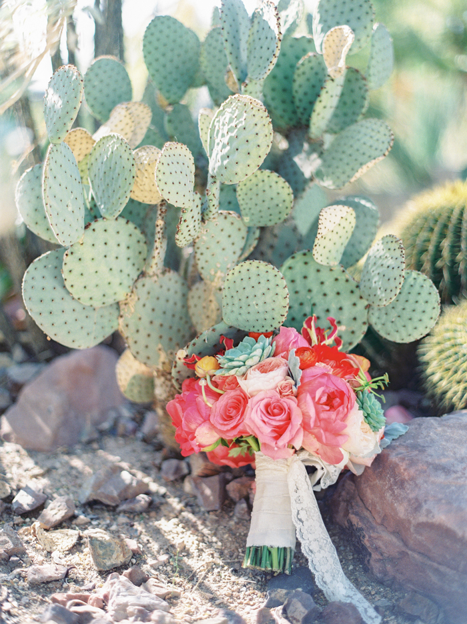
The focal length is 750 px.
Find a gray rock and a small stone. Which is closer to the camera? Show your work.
Gray rock: at (111, 487), depth ≈ 111.5 cm
Small stone: at (107, 550), depth ≈ 97.9 cm
Comparison: 97.9 < 111.5
Closer: small stone
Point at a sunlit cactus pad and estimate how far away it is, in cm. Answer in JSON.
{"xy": [64, 306], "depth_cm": 109.0}
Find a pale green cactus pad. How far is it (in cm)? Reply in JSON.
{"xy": [63, 195], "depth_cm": 99.8}
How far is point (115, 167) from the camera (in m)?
1.059
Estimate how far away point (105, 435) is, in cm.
138.5
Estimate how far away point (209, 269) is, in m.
1.092
